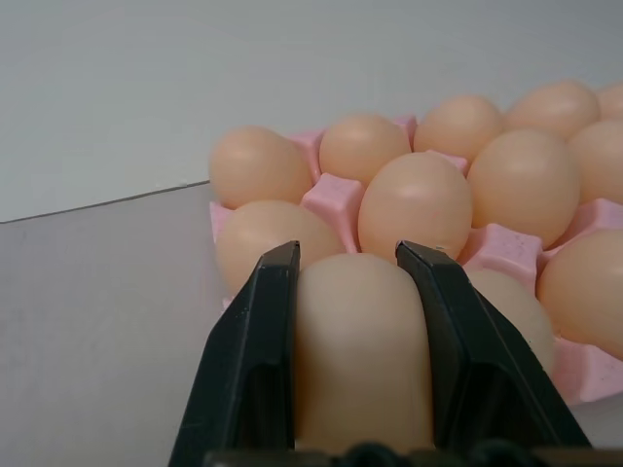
Along the camera's viewing axis, the smooth oval egg at (359,341) is 70 millimetres out.
Between the spot at pixel (53,287) and the spot at pixel (385,178), the one closer to the camera is the spot at pixel (385,178).
The camera's distance to the spot at pixel (117,346) is greater than its distance to the spot at pixel (461,292) by 61 millimetres.
The camera's distance to the spot at pixel (98,289) comes out to 154 millimetres.
The distance from the camera to the spot at pixel (149,250) is 169 millimetres.
